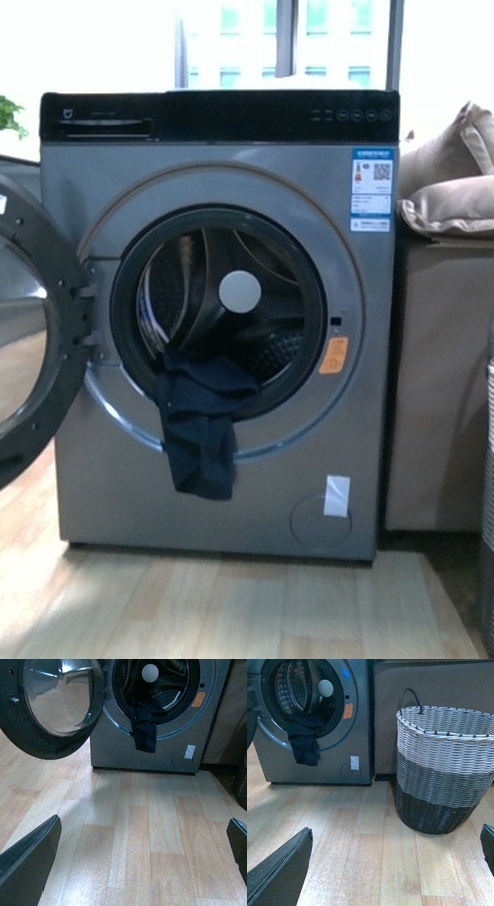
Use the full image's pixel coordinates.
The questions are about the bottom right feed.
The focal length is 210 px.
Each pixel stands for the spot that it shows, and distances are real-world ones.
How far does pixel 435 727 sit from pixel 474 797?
40.6cm

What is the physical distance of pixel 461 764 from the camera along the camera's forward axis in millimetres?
660

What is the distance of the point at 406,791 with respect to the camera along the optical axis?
822 millimetres

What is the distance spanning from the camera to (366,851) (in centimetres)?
77.5

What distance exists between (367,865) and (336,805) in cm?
39.4

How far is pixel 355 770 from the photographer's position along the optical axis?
111.0 cm

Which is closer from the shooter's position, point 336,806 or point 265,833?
point 265,833

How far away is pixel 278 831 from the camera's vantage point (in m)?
0.884

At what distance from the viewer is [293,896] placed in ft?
0.273

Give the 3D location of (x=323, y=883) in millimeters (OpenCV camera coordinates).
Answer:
(-150, 325, 657)

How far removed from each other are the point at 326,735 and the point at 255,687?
1.172 feet

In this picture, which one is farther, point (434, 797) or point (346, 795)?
point (346, 795)

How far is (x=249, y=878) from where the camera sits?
6.8 cm

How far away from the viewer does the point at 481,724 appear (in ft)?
2.888

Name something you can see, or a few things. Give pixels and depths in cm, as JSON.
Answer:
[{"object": "machine", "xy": [359, 720], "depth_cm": 96.2}]

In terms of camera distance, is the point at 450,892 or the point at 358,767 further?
the point at 358,767

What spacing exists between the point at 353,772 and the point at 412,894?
674 mm

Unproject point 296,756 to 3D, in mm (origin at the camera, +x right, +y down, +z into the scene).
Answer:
(-380, -133, 1057)
